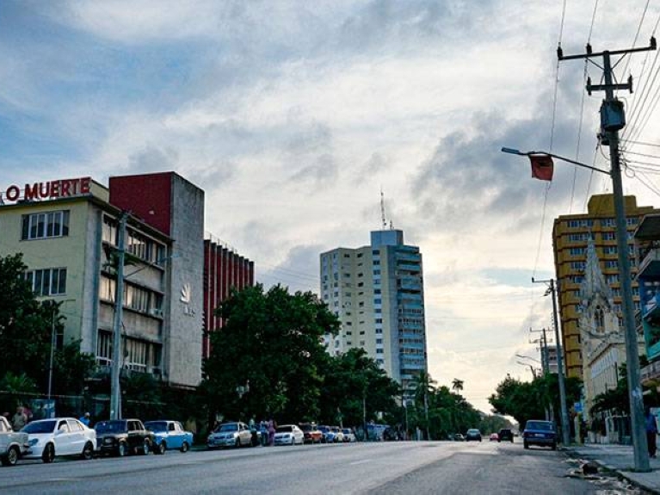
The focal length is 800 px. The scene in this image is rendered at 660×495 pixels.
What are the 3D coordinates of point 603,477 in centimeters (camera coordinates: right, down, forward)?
(723, 608, 2141)

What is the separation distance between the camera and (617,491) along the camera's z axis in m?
16.7

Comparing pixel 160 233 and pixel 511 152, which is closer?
pixel 511 152

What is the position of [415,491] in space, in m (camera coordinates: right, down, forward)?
(1.55, 4.47, 14.69)

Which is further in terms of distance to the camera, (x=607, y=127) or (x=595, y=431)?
(x=595, y=431)

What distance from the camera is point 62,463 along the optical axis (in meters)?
25.2

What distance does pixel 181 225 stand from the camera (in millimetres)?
66086

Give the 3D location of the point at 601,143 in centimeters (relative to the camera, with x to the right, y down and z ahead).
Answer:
(828, -318, 2475)

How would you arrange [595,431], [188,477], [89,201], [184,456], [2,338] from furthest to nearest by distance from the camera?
[595,431], [89,201], [2,338], [184,456], [188,477]

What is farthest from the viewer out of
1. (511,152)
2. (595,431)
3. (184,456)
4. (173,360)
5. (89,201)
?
(595,431)

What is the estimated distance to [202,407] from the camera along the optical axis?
5829cm

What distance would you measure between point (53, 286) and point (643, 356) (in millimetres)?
40901

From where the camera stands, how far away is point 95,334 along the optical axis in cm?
5180

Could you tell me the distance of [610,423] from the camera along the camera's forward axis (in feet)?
236

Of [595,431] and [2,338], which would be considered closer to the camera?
[2,338]

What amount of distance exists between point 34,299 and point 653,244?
36569mm

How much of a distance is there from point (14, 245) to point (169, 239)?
1283cm

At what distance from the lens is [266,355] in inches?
2255

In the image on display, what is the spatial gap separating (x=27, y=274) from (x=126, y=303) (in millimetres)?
7194

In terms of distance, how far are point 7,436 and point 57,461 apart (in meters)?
3.59

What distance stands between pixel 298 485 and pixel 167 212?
51.2 metres

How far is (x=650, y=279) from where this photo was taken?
1962 inches

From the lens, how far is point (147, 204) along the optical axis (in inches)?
2556
